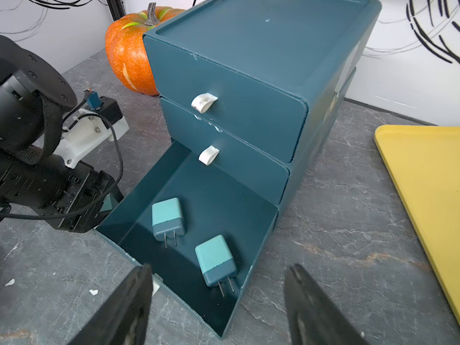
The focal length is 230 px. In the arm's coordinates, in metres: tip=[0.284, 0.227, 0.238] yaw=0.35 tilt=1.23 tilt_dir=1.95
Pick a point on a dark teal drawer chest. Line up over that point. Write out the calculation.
Dark teal drawer chest: at (255, 58)
Going straight down, the gripper lands at: (232, 343)
Error right in the picture ≈ 0.032 m
Error up in the picture ≈ 0.166 m
Picture right, in the arm's axes = (cos(yaw), sin(yaw)) = (cos(0.35), sin(0.35)) = (0.939, 0.343)
Picture up, in the arm's axes = (-sin(yaw), cos(yaw)) = (-0.343, 0.939)
Move = error right × picture right + error up × picture up = 0.032 × (0.939, 0.343) + 0.166 × (-0.343, 0.939) = (-0.027, 0.167) m
Target = tip + move = (0.284, 0.227) + (-0.027, 0.167) = (0.257, 0.394) m
Distance to move = √((-0.027)² + 0.167²) = 0.169 m
Lined up to begin with (within 0.02 m)? 0.169 ≥ 0.02, so no
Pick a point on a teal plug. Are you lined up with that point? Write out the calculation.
Teal plug: at (167, 212)
Going straight down, the gripper lands at: (232, 343)
Error right in the picture ≈ -0.086 m
Error up in the picture ≈ 0.131 m
Picture right, in the arm's axes = (cos(yaw), sin(yaw)) = (cos(0.35), sin(0.35)) = (0.939, 0.343)
Picture up, in the arm's axes = (-sin(yaw), cos(yaw)) = (-0.343, 0.939)
Move = error right × picture right + error up × picture up = -0.086 × (0.939, 0.343) + 0.131 × (-0.343, 0.939) = (-0.126, 0.094) m
Target = tip + move = (0.284, 0.227) + (-0.126, 0.094) = (0.158, 0.321) m
Distance to move = √((-0.126)² + 0.094²) = 0.157 m
Lined up (within 0.02 m)? 0.157 ≥ 0.02, so no
